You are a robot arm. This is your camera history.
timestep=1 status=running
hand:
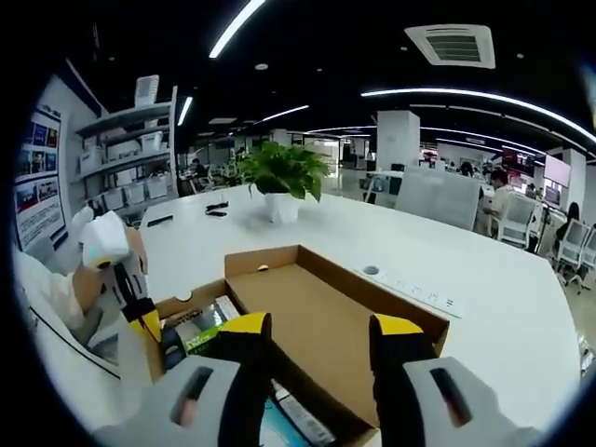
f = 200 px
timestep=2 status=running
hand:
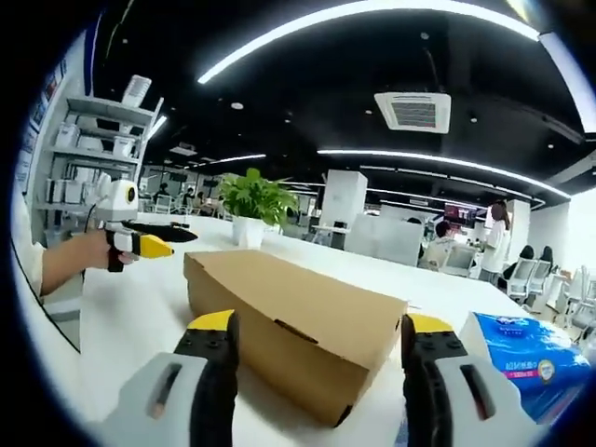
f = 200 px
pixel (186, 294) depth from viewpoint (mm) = 292
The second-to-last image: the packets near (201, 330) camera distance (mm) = 209
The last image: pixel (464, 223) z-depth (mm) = 2692
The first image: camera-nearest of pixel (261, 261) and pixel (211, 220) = pixel (261, 261)
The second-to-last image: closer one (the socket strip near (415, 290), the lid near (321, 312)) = lid
